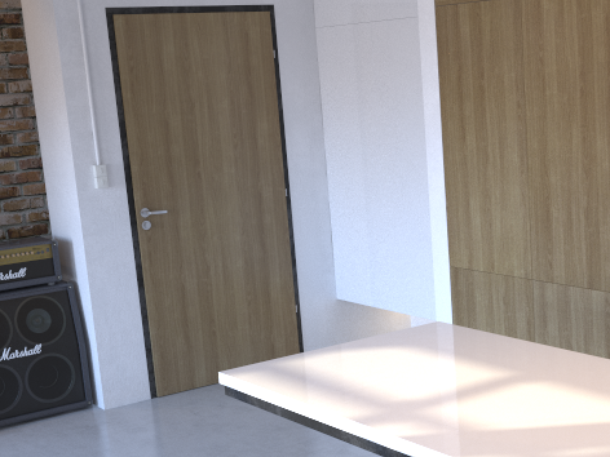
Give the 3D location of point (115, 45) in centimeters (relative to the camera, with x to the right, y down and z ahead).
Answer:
(-98, -95, 629)

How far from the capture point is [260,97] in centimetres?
675

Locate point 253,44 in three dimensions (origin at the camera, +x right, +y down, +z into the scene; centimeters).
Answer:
(-28, -104, 670)

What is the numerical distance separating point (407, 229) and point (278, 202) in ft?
2.85

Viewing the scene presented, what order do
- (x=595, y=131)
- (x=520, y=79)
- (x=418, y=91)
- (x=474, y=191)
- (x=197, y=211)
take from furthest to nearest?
(x=197, y=211) > (x=418, y=91) > (x=474, y=191) > (x=520, y=79) > (x=595, y=131)

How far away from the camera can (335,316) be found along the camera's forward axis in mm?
7140

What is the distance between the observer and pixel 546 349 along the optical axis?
3.30 m

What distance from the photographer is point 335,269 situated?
710 centimetres

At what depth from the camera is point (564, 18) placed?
14.5 ft

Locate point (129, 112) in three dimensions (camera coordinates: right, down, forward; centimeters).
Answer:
(-92, -61, 634)

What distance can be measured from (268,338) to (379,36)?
189 cm

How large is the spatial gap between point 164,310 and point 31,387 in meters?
0.82

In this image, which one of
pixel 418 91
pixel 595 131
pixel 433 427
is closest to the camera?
pixel 433 427

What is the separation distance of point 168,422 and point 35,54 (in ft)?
6.88

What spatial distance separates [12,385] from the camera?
6.21m

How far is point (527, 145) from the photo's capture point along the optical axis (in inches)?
184

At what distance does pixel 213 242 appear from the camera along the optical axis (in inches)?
262

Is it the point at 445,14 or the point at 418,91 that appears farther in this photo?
the point at 418,91

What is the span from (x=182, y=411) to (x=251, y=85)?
1.89 metres

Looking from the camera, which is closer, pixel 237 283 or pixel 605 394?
pixel 605 394

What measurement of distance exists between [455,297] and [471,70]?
104cm

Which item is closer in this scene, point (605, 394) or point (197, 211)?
point (605, 394)

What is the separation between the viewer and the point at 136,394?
6481 millimetres
